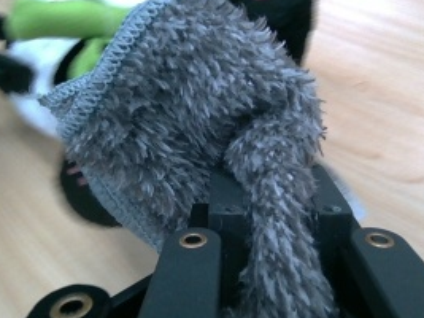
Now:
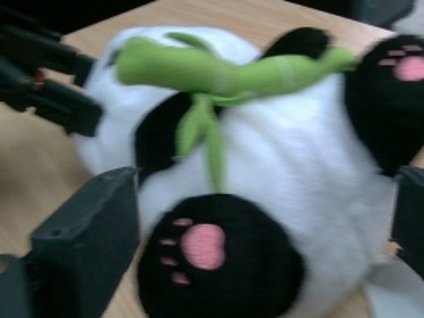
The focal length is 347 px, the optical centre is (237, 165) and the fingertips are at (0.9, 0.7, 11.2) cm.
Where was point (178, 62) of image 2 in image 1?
[64, 13]
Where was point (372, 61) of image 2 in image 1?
out of view
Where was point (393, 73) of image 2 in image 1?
out of view
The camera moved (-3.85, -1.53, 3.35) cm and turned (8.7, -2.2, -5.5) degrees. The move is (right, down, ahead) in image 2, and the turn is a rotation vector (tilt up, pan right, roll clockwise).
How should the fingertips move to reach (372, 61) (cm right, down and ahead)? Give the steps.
Same point in image 1: out of view, so can't triangulate
Depth by eye ~ 13.5 cm
Right of the camera = (x - centre x) * depth / focal length = (372 - 237) * 13.5 / 347 = 5.3 cm
Down from the camera = (y - centre y) * depth / focal length = (61 - 165) * 13.5 / 347 = -4.0 cm
From the fingertips = (right, down, depth) - fingertips = (5.3, -4.0, 13.5) - (0.9, 0.7, 11.2) = (4.4, -4.7, 2.3) cm
Between the fingers? no
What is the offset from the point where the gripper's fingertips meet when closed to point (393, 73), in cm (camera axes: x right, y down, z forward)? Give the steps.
Same point in image 1: out of view, so can't triangulate
Depth by eye ~ 12.9 cm
Right of the camera = (x - centre x) * depth / focal length = (393 - 237) * 12.9 / 347 = 5.8 cm
Down from the camera = (y - centre y) * depth / focal length = (73 - 165) * 12.9 / 347 = -3.4 cm
From the fingertips = (right, down, depth) - fingertips = (5.8, -3.4, 12.9) - (0.9, 0.7, 11.2) = (4.9, -4.1, 1.7) cm
Between the fingers? no
